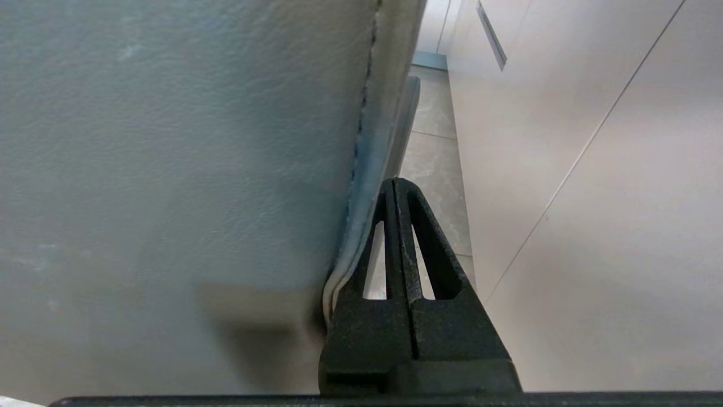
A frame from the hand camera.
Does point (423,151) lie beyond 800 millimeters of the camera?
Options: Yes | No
Yes
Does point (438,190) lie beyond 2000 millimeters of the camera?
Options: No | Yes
No
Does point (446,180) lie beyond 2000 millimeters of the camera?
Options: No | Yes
No
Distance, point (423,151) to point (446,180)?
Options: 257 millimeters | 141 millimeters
141 millimeters
